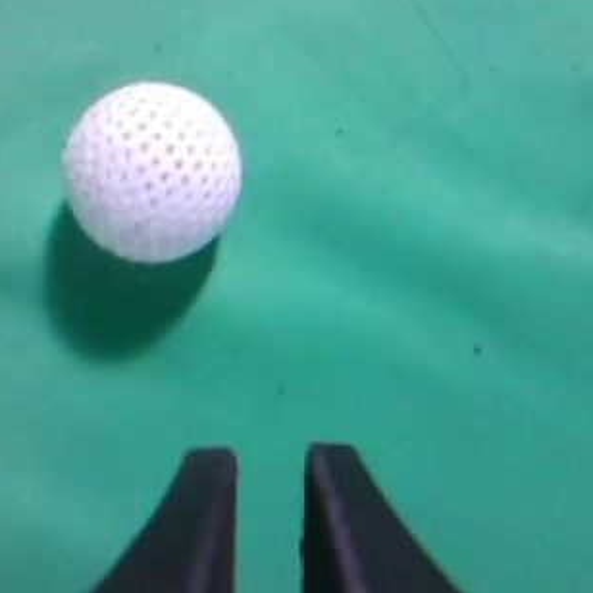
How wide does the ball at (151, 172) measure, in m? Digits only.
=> 0.038
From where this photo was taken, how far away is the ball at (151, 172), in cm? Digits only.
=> 19.8
